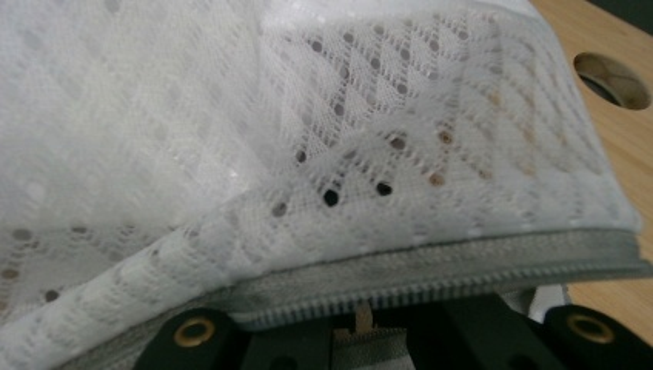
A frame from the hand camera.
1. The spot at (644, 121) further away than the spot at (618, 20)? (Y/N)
N
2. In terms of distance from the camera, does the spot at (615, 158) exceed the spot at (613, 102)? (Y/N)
N
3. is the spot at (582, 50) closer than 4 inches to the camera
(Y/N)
N
